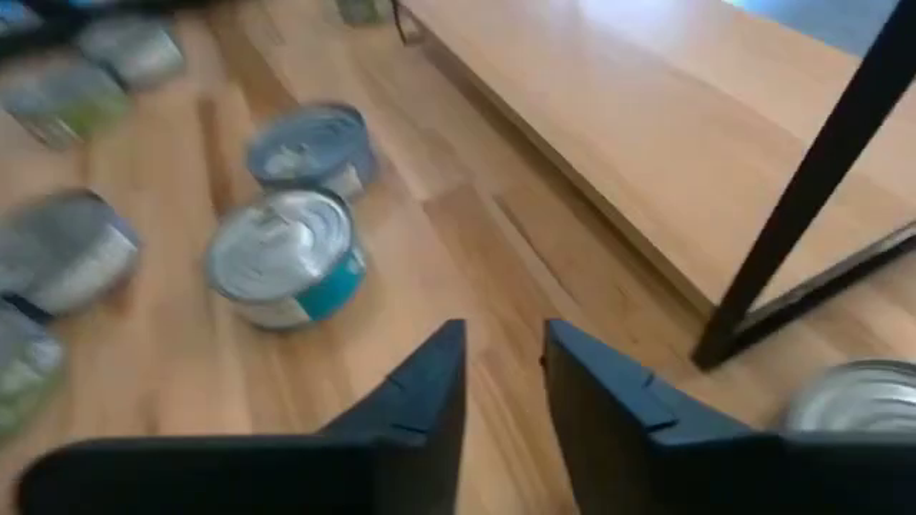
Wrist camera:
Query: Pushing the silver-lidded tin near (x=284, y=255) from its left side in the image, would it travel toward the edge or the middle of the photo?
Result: the middle
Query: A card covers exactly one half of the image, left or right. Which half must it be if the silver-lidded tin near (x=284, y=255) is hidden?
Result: left
